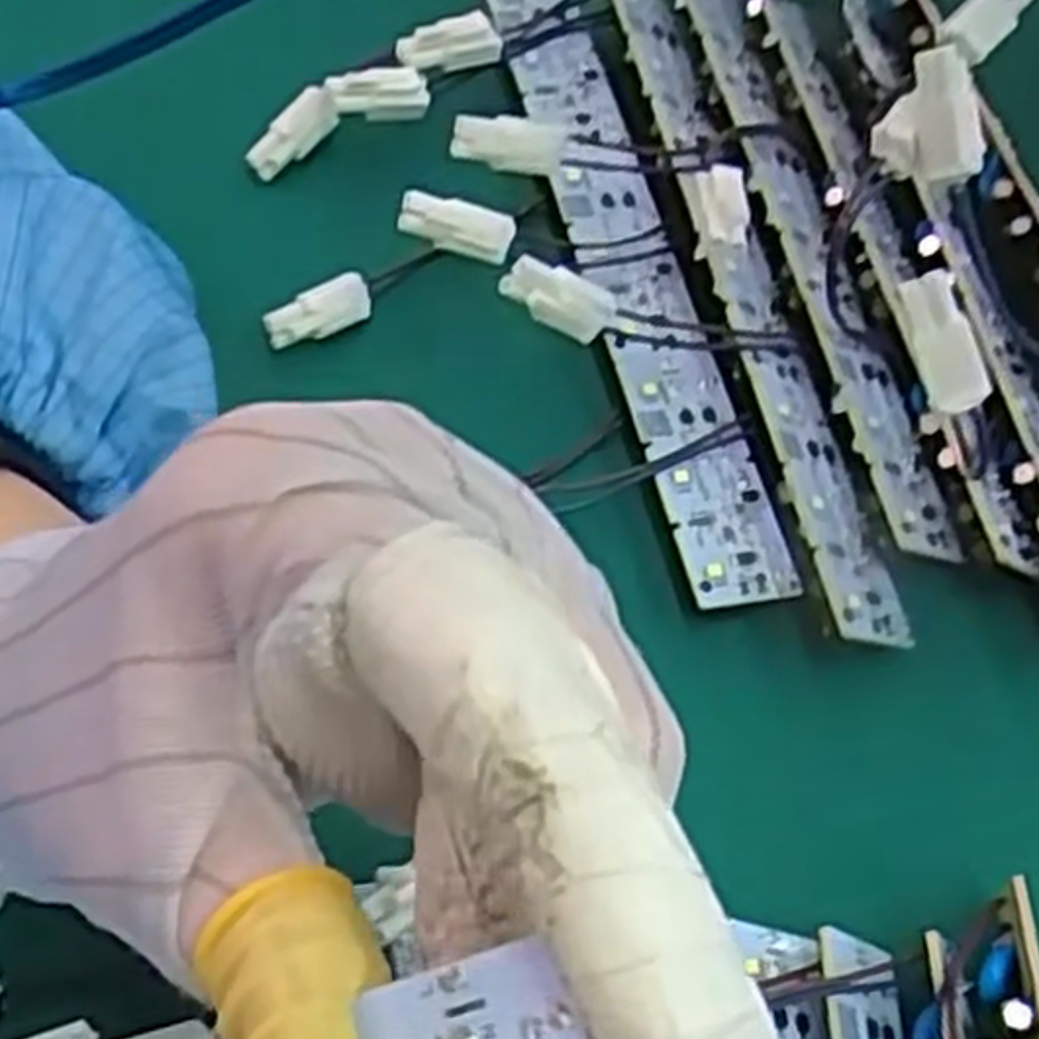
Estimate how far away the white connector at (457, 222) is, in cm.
30.4
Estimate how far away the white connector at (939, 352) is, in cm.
25.9
